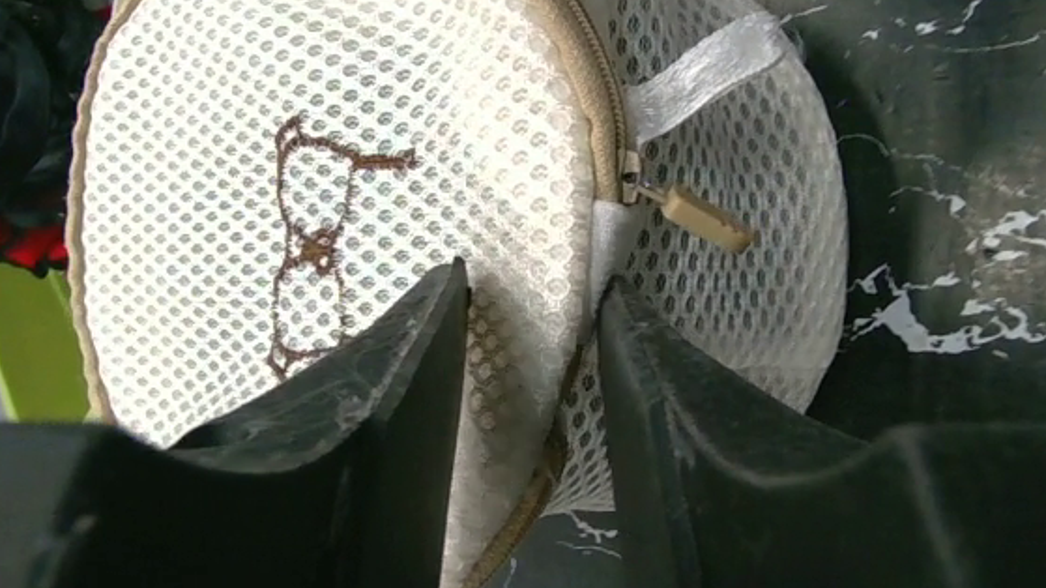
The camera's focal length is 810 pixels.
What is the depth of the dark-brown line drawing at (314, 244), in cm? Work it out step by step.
True size ≈ 5.0 cm
Opposite edges: (274, 372), (346, 147)
Size in pixels = √((346 − 274)² + (372 − 147)²) = 236 px
Distance from the camera = focal length × true size ÷ size in pixels = 810 × 5.0 ÷ 236 = 17.2 cm
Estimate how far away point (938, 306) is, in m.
0.191
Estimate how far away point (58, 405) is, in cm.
38.3
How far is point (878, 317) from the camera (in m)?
0.200
